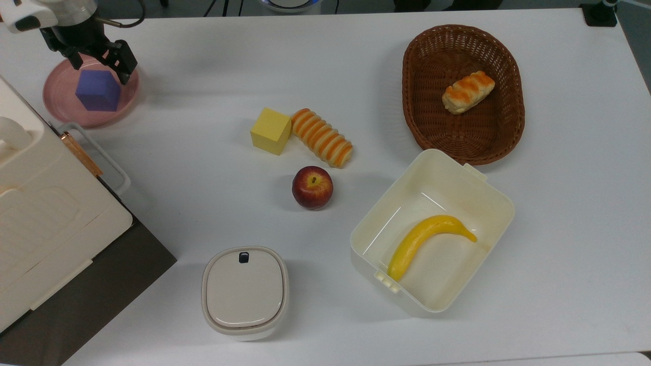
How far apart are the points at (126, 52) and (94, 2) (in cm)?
9.6
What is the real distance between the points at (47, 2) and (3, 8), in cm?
6.9
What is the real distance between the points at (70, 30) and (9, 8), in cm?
7.7
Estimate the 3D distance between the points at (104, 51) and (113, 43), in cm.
2.1
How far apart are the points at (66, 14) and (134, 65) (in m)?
0.153
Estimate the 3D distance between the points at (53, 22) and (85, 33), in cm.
5.3
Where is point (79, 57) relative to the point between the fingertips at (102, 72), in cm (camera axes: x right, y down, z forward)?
-3.7, -2.5, -1.1
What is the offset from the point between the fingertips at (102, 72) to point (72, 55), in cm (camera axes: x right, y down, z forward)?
-3.7, -2.3, -3.1
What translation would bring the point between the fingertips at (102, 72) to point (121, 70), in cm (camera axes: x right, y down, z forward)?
5.5, 0.8, -4.6
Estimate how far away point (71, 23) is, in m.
0.662
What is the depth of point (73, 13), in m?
0.650
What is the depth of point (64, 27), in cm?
67.7
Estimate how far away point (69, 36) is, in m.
0.692
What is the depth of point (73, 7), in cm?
64.3
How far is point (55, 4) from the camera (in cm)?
62.5
